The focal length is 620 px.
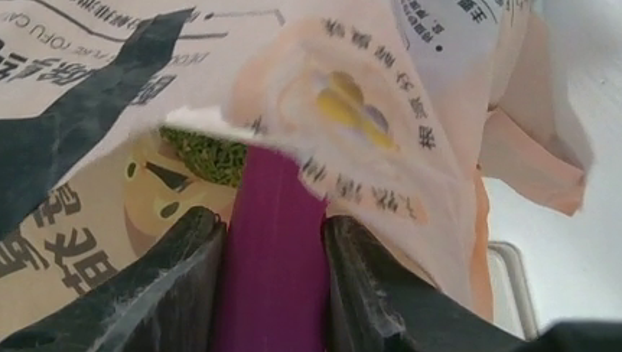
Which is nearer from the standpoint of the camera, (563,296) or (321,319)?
(321,319)

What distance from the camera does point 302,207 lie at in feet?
0.391

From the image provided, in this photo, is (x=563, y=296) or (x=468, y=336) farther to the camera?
(x=563, y=296)

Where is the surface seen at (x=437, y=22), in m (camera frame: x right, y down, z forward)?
(0.036, -0.044, 0.176)

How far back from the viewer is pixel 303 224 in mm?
117

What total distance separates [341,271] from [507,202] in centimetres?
20.5

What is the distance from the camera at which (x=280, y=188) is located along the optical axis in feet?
0.398

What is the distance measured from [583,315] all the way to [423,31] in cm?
18.1

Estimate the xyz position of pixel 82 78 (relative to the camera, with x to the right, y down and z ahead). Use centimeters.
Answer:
(-5.2, -2.2, 13.8)

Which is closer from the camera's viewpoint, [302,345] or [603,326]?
[603,326]

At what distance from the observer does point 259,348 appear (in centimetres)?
10.0

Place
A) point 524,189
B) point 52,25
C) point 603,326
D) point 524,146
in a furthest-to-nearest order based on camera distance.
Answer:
point 524,189 → point 524,146 → point 52,25 → point 603,326

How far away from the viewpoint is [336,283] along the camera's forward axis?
10.4 centimetres

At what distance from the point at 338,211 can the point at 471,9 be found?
0.288ft

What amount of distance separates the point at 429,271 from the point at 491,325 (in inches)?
1.89

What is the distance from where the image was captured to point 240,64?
0.127 m

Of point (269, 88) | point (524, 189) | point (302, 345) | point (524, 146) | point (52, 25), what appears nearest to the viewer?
point (302, 345)

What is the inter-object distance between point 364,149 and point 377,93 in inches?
0.61

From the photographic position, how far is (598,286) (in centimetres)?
27.9

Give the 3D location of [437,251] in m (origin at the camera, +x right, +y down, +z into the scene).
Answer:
(0.026, 0.016, 0.133)

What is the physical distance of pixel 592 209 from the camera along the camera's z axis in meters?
0.266

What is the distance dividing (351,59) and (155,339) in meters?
0.085

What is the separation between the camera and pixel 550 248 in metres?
0.287
